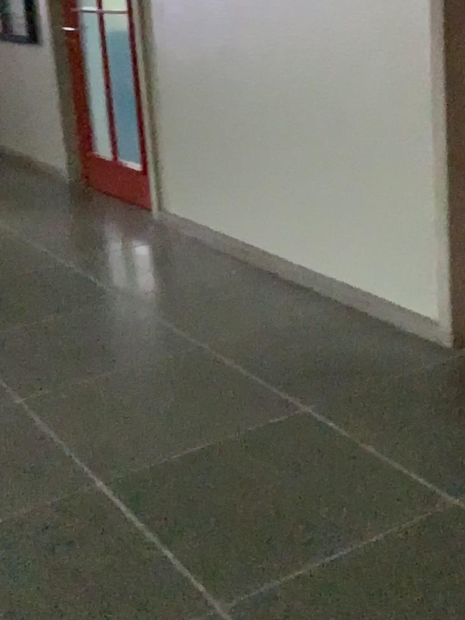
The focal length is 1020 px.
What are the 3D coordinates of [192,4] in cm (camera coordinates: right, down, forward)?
(-19, -142, 460)

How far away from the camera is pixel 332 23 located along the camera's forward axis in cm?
373

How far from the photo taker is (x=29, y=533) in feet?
8.75

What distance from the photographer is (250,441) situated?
3.02 m

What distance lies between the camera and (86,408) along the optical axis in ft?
10.9

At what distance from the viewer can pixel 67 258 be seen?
16.0 feet

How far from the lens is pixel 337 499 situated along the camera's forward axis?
8.82 feet

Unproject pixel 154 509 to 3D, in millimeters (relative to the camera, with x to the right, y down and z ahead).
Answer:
(-200, 508, 2722)

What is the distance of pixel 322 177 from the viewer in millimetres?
4034

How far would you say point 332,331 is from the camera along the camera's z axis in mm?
3797

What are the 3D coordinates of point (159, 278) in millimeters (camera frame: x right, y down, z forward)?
(-323, -141, 4510)

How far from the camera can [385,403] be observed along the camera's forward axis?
10.4 ft
